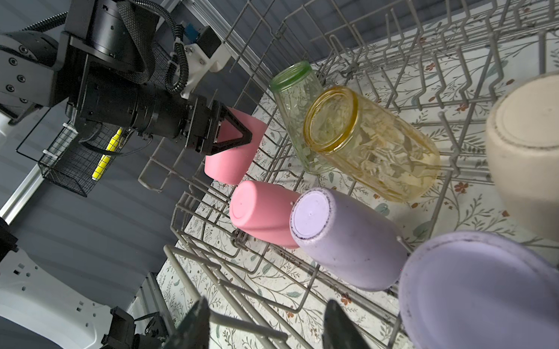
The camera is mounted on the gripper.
Work out how much farther pixel (23, 194) lies from the camera than pixel (310, 130) does.
1. 0.317 m
2. 0.453 m
1
Estimate the distance from the camera to pixel (60, 291).
1. 0.933 m
2. 1.467 m
3. 0.594 m
4. 0.378 m
4
Pixel (351, 233) is how far from pixel (212, 130)?
1. 0.052 m
2. 0.198 m
3. 0.101 m
2
How far from the camera would you say pixel (280, 99) is?
1. 0.343 m
2. 0.235 m
3. 0.501 m
4. 0.161 m
1
Compute the depth of pixel (499, 58) in camera coordinates.
1. 0.218 m
2. 0.138 m
3. 0.346 m
4. 0.548 m
3
